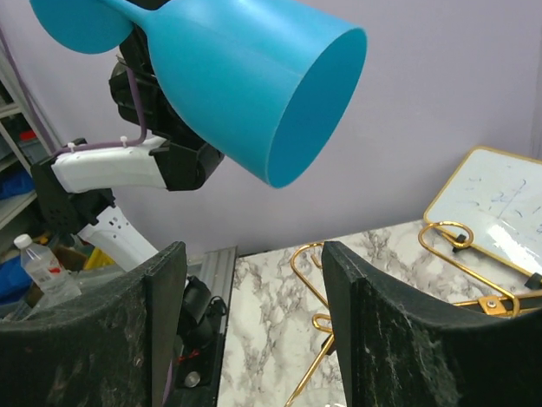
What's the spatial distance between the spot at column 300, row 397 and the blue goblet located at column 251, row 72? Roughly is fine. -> 55 centimetres
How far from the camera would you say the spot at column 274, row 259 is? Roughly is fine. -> 86 centimetres
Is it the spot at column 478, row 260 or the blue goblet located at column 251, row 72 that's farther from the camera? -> the spot at column 478, row 260
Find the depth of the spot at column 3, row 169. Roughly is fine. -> 230 centimetres
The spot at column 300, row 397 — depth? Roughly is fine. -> 55 centimetres
